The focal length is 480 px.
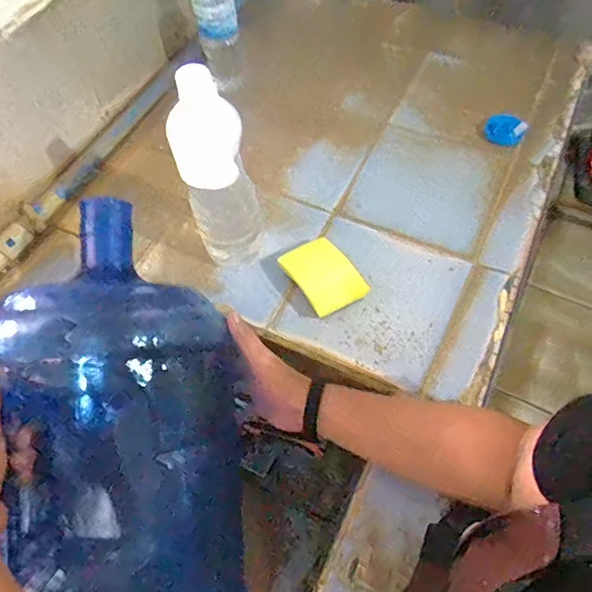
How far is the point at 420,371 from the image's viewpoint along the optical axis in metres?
0.551

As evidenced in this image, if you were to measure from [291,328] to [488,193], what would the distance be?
35.1 centimetres

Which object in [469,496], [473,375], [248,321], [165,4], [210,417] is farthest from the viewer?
[165,4]

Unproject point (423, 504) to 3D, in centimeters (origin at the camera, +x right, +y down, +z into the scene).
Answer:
(12.7, 20.7, 47.8)

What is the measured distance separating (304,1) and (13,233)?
2.547 ft

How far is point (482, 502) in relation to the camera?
41.7 cm

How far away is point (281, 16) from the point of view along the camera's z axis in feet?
3.575

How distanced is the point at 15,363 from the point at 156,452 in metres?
0.145

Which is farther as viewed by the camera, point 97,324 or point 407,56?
point 407,56

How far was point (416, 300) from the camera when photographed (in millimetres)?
590

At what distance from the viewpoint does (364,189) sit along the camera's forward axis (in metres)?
0.766

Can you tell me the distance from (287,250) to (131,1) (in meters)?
0.465

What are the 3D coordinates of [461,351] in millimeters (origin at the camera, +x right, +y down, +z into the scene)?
(192, 64, 556)

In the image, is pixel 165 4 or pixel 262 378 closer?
pixel 262 378

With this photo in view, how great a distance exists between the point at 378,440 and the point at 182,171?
32.9 centimetres

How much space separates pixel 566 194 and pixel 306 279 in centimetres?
136.1

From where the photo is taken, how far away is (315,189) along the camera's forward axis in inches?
30.00

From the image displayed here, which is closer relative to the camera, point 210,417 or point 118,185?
point 210,417

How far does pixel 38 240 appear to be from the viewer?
0.665 m

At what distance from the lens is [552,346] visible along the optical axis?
4.496 ft

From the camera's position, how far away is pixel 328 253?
23.52 inches

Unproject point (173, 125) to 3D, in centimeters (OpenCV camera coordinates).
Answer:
(-11.6, -16.1, 45.6)

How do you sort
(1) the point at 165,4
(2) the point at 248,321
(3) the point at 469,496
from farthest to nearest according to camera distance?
1. (1) the point at 165,4
2. (2) the point at 248,321
3. (3) the point at 469,496
